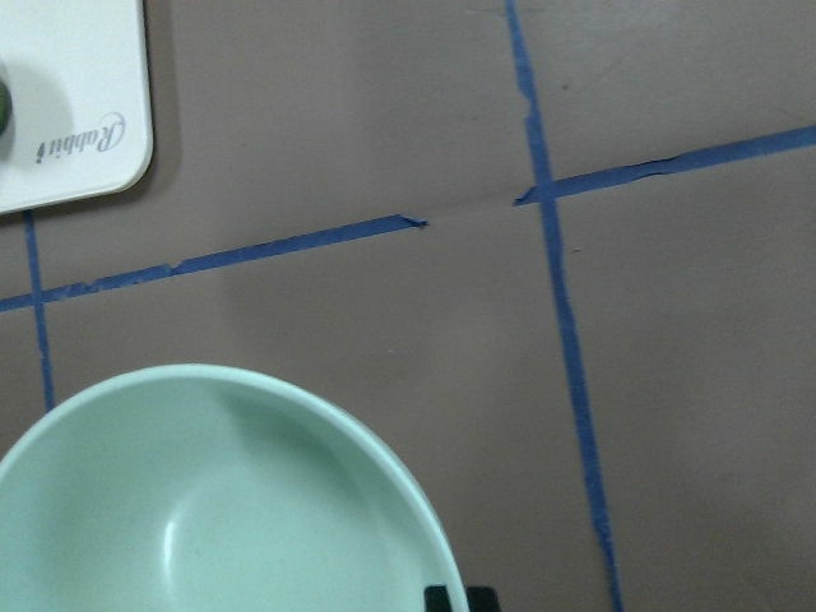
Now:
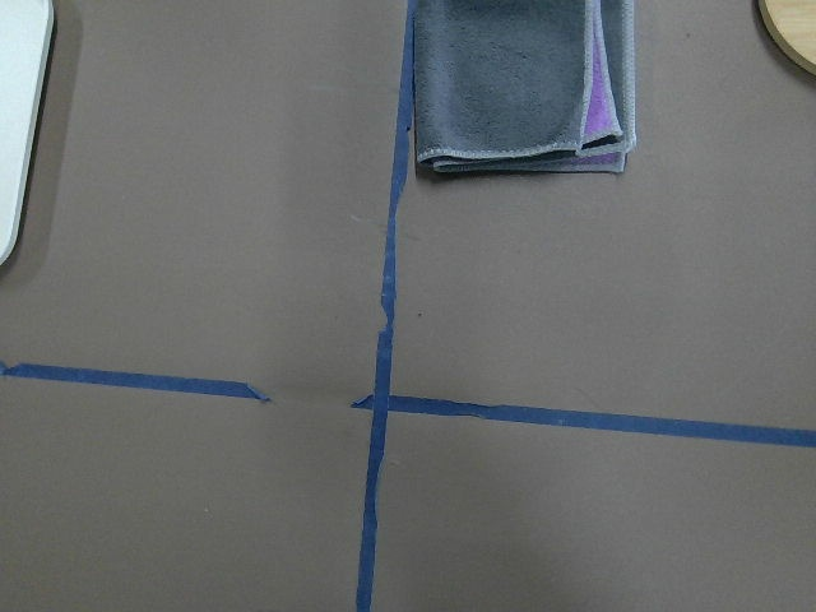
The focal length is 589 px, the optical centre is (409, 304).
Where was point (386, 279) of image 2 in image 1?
[519, 63]
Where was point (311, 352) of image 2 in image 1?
[459, 163]
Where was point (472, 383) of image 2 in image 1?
[644, 139]
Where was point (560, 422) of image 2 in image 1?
[761, 151]
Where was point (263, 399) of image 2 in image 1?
[421, 225]
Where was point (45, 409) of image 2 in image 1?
[215, 297]
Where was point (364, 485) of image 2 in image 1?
[548, 282]
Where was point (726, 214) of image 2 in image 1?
out of view
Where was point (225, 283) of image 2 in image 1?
[354, 122]
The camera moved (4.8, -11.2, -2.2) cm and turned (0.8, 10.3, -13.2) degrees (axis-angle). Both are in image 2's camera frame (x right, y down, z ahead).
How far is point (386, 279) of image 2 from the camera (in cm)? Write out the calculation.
Match in image 1: (519, 63)
Lens distortion: small
Without the rotation = (519, 63) rotated by (-0.8, -10.3, 13.2) degrees = (462, 97)
Parallax in y = 97 − 279 = -182 px
Pixels from centre = 97 − 304 = -207 px
Depth = (focal length × move down − pixels from centre × move ahead) ÷ parallax = (589 × (-11.2) − (-207) × (-2.2)) ÷ (-182) = (-6596.8 − 455.4) ÷ (-182) = -7052.2 ÷ (-182) = 38.7 cm
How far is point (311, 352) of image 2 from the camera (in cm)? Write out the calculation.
Match in image 1: (459, 163)
Lens distortion: small
Without the rotation = (459, 163) rotated by (-0.8, -10.3, 13.2) degrees = (384, 175)
Parallax in y = 175 − 352 = -177 px
Pixels from centre = 175 − 304 = -129 px
Depth = (focal length × move down − pixels from centre × move ahead) ÷ parallax = (589 × (-11.2) − (-129) × (-2.2)) ÷ (-177) = (-6596.8 − 283.8) ÷ (-177) = -6880.6 ÷ (-177) = 38.9 cm
